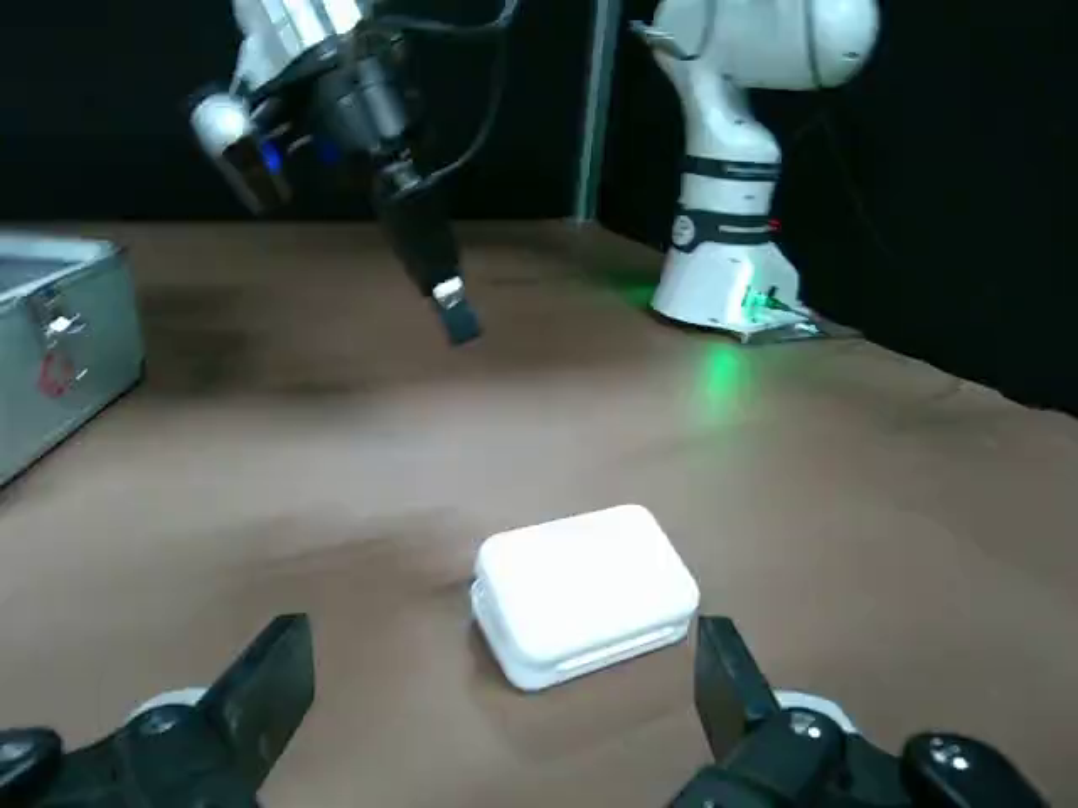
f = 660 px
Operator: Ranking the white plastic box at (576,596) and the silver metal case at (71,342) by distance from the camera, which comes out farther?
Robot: silver metal case
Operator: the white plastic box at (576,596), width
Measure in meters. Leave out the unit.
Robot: 0.078
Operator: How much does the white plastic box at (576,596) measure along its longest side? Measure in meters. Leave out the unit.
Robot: 0.111
